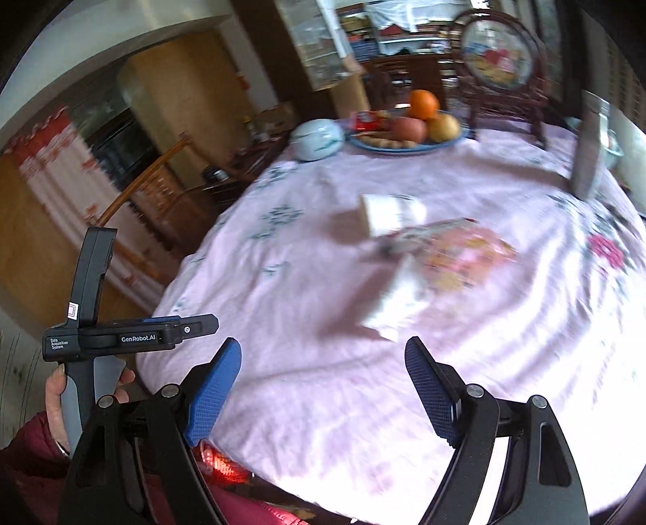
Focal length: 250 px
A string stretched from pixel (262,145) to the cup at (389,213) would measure 207.5 cm.
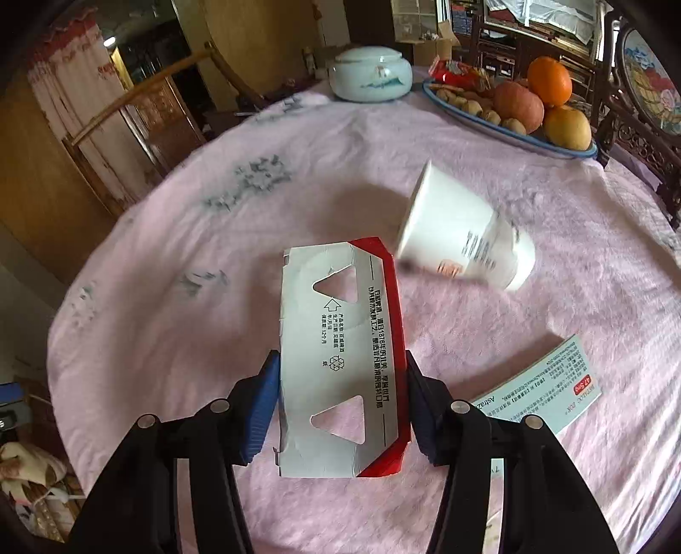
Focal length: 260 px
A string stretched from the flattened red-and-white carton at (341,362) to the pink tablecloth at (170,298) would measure 16.6 cm.
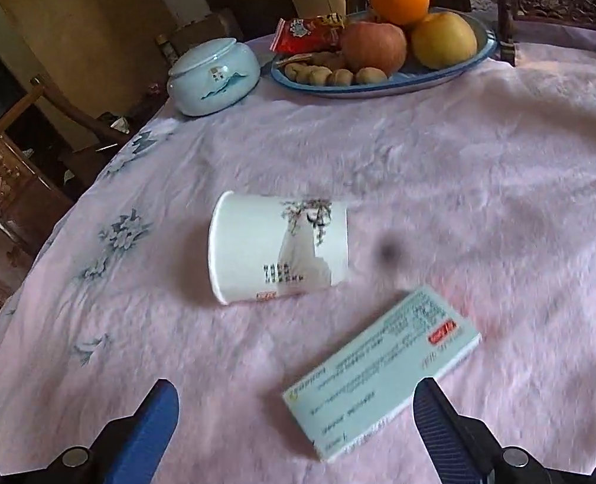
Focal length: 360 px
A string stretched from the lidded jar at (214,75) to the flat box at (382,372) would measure 42.9 cm.
